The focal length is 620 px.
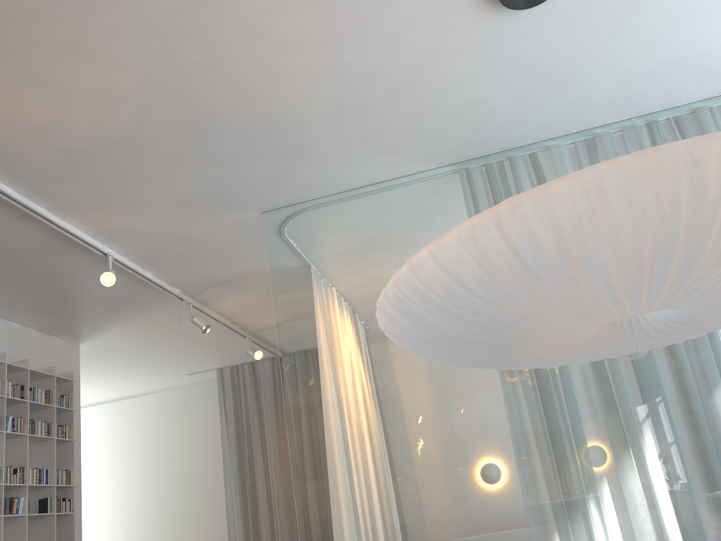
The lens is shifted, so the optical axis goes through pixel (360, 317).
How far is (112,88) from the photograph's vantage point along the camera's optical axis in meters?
2.44

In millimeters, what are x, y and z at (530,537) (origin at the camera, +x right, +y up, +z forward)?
(761, -986, 2785)

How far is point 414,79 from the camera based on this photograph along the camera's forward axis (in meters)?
2.66

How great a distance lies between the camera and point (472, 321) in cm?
160

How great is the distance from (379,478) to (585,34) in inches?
85.0

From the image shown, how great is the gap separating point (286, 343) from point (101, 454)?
4732 millimetres

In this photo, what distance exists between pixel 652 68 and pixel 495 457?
6.31 ft

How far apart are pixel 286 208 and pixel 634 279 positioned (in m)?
2.43

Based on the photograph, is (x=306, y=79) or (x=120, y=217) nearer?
(x=306, y=79)

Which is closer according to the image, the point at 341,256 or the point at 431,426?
the point at 431,426

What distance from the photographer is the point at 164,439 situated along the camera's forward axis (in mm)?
6917

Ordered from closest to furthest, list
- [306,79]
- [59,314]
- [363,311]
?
[306,79] → [363,311] → [59,314]

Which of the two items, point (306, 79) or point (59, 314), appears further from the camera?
point (59, 314)

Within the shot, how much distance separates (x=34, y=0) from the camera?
2.01 meters

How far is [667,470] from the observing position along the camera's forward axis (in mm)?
2731

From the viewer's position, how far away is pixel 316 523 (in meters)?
3.02

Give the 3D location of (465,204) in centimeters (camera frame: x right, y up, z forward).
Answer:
(56, 59, 329)

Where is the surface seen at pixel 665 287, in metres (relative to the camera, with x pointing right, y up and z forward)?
(0.70, 0.07, 1.44)

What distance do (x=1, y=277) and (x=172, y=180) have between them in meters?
1.54

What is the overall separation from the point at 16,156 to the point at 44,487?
2499 mm

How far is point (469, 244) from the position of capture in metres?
1.38

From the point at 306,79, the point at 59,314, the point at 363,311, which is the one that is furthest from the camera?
the point at 59,314

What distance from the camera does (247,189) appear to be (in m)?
3.31
